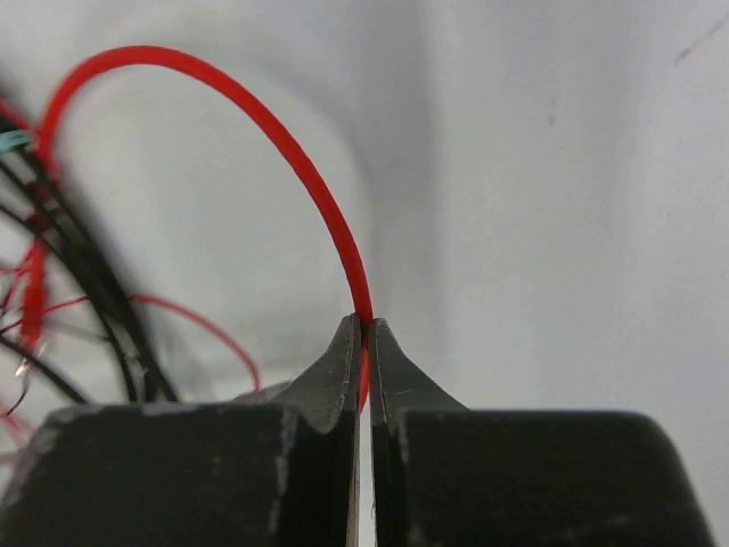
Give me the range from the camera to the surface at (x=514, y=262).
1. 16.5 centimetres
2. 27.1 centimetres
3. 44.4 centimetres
1.

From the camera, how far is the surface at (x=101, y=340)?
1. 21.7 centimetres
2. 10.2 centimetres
1.

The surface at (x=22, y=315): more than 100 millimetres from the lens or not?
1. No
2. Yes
2.

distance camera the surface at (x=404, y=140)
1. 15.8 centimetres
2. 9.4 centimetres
1.

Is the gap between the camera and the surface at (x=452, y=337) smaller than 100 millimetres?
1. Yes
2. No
2.

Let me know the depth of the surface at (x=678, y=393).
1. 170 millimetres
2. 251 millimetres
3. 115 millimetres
1.

